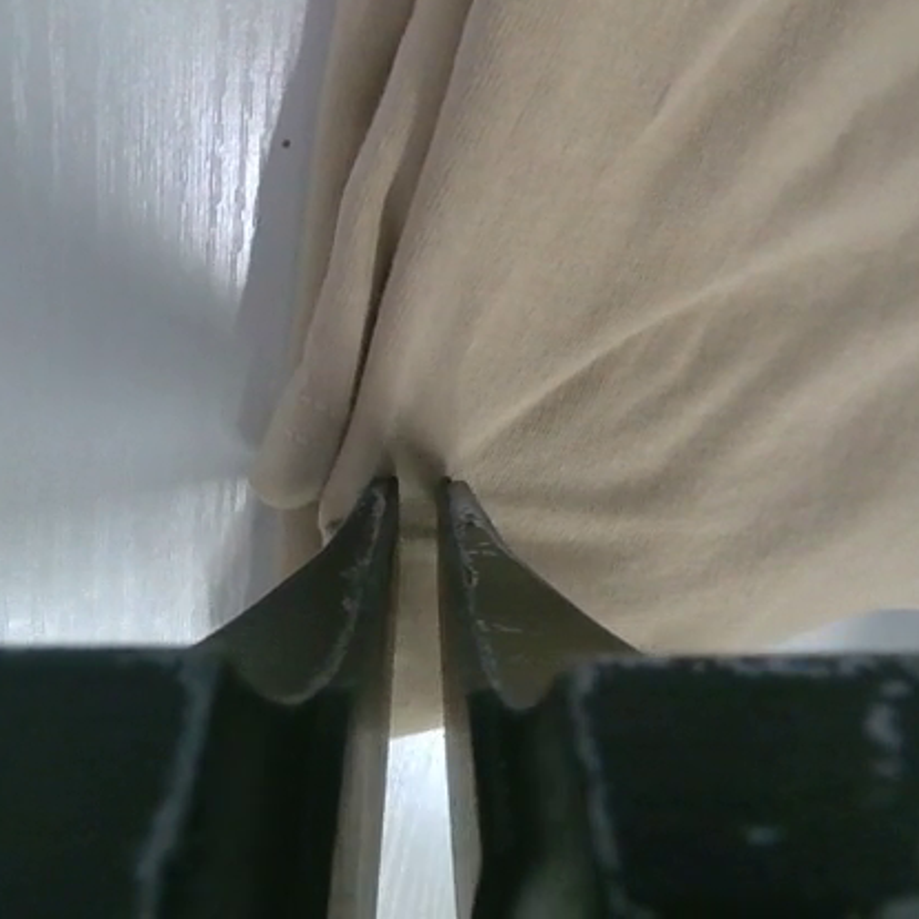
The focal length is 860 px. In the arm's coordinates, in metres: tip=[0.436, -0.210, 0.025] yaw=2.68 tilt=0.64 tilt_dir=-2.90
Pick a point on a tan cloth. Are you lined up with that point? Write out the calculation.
Tan cloth: at (707, 189)
Going straight down, the gripper lands at: (416, 487)
Error right in the picture ≈ 0.064 m
Error up in the picture ≈ 0.043 m
Picture right, in the arm's axes = (cos(yaw), sin(yaw)) = (cos(2.68), sin(2.68)) = (-0.895, 0.445)
Picture up, in the arm's axes = (-sin(yaw), cos(yaw)) = (-0.445, -0.895)
Move = error right × picture right + error up × picture up = 0.064 × (-0.895, 0.445) + 0.043 × (-0.445, -0.895) = (-0.076, -0.010) m
Target = tip + move = (0.436, -0.210) + (-0.076, -0.010) = (0.360, -0.220) m
Distance to move = √((-0.076)² + (-0.010)²) = 0.077 m
Lined up (within 0.02 m)? 0.077 ≥ 0.02, so no
